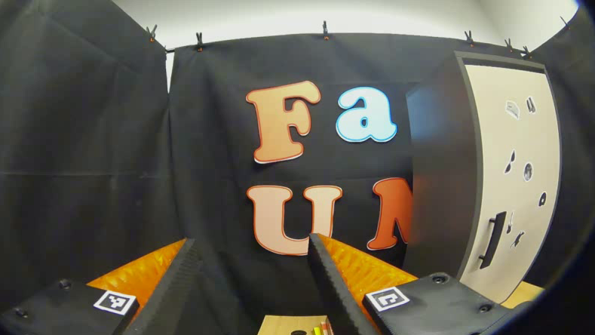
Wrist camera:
Operator: Distance of the surface at (443, 66) from the lens? Report lengths in mm.
Robot: About 430 mm.
Operator: From the camera, how far is the surface at (83, 1)? Report lengths in mm.
Robot: About 283 mm.
Operator: In three-dimensional space, how far apart are the surface at (83, 1) and the surface at (323, 261)? Report lengths in mm.
Robot: About 786 mm.
Operator: Give me the range from the camera to the surface at (323, 261). Report lengths in mm.
Robot: About 123 mm.
Operator: What's the range from the camera to the surface at (253, 118)? Report lengths in mm.
Robot: About 883 mm.
